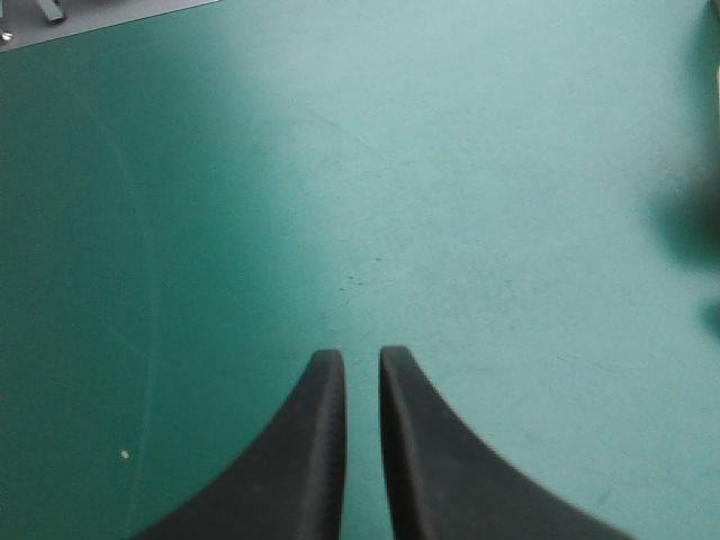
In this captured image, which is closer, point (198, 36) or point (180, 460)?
point (180, 460)

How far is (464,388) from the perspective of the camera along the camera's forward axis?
0.41 metres

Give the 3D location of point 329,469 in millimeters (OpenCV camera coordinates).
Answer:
(-4, 33, 81)

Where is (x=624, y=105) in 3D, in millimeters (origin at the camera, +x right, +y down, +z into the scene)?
(259, -132, 540)

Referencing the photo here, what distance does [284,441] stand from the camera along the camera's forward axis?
0.08 metres

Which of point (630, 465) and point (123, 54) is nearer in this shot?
point (630, 465)

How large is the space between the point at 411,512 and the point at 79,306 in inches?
18.62

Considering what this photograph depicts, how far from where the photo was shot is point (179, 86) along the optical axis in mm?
609

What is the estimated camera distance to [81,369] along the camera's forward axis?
444mm

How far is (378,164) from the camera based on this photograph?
1.735 ft

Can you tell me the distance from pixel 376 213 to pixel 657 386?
0.836 ft

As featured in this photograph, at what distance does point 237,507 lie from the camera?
0.07 metres

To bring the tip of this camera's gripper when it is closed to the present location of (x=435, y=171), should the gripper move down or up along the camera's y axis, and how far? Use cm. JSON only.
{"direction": "up", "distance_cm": 9.8}

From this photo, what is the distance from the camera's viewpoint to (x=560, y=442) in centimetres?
38.6

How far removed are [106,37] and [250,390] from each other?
0.48 meters

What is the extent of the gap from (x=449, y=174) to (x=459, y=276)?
0.11m

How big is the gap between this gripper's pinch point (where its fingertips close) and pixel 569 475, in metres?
0.32

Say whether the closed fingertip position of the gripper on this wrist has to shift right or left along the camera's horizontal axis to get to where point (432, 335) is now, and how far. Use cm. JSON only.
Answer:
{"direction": "right", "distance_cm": 5.8}

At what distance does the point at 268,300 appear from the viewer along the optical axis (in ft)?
1.52

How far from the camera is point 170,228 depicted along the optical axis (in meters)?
0.51

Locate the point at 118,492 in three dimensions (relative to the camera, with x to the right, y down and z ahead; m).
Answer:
(-0.166, 0.176, 0.395)

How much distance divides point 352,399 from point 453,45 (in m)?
0.40

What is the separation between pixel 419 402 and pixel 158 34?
67.3 centimetres

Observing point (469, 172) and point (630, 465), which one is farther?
point (469, 172)

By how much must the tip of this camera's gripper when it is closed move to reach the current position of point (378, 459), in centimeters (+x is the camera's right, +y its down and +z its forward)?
(1.4, 12.1, 27.0)
